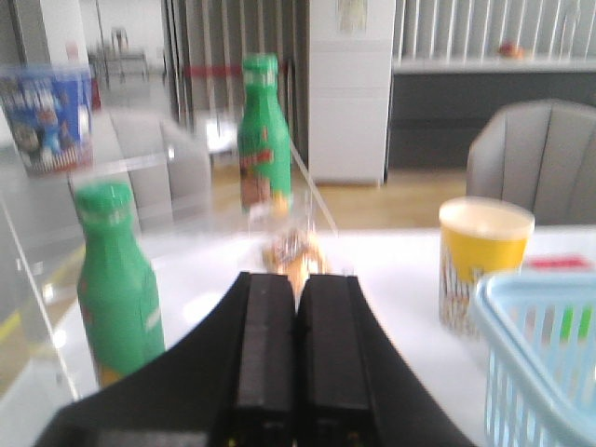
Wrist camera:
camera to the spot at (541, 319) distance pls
46.9 cm

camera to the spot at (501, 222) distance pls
64.0 cm

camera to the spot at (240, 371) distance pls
7.8 cm

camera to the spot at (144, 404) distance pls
6.5 cm

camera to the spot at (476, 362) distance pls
61.8 cm

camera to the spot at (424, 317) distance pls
71.5 cm

